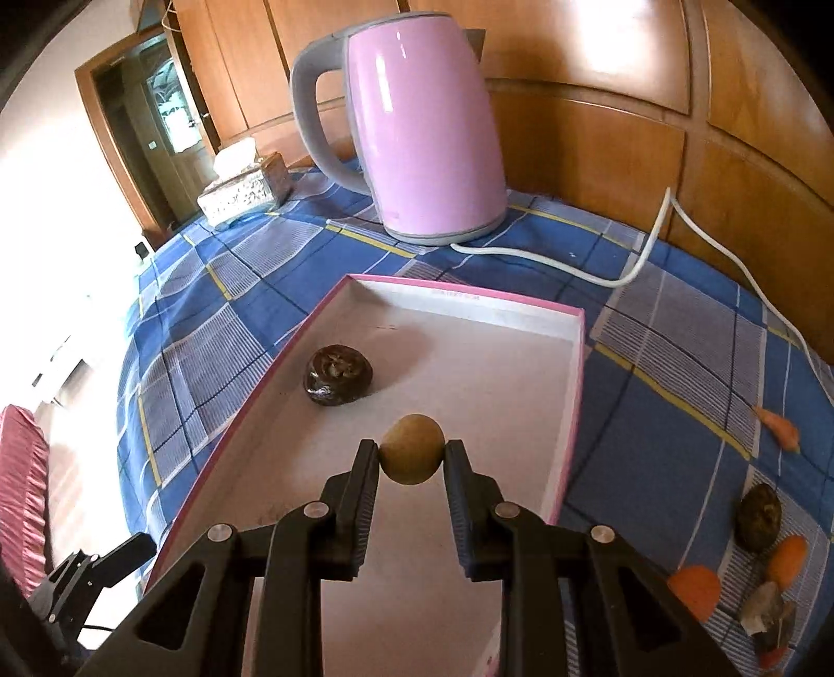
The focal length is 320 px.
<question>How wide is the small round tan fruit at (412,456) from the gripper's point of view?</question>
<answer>28 millimeters</answer>
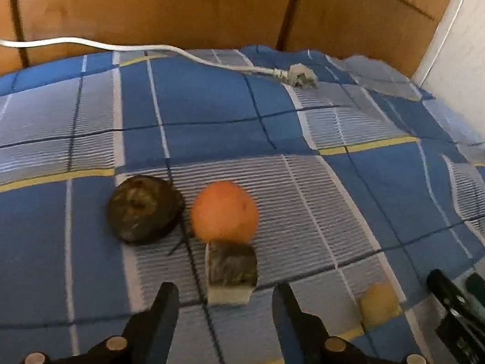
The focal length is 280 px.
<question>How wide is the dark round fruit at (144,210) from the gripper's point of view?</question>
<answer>47 millimeters</answer>
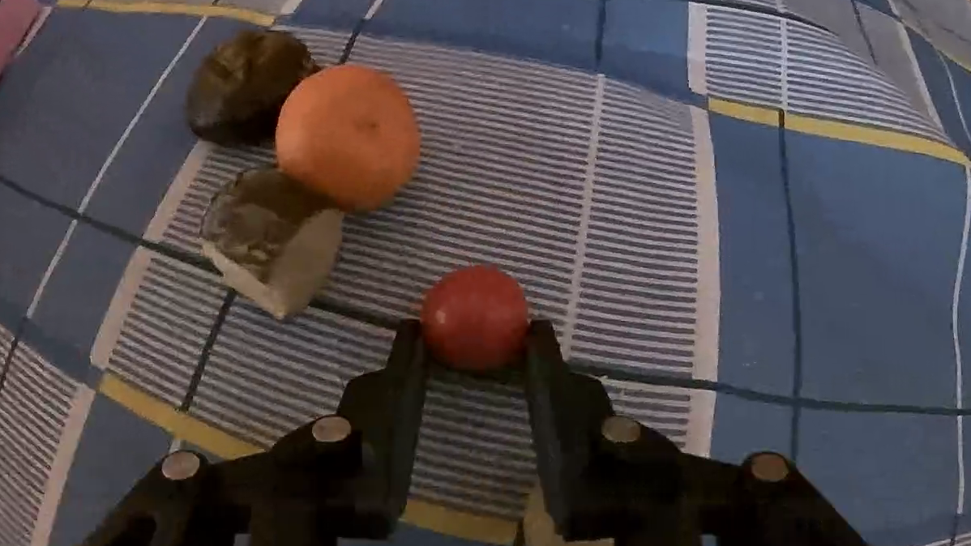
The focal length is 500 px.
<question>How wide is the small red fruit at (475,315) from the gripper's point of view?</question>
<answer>25 millimeters</answer>
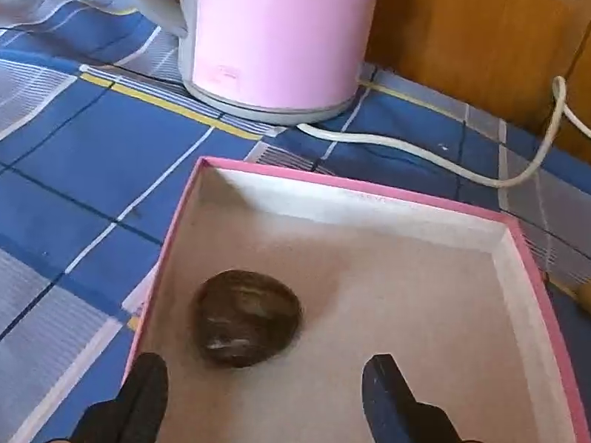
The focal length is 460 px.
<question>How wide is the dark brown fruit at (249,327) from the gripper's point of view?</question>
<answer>45 millimeters</answer>
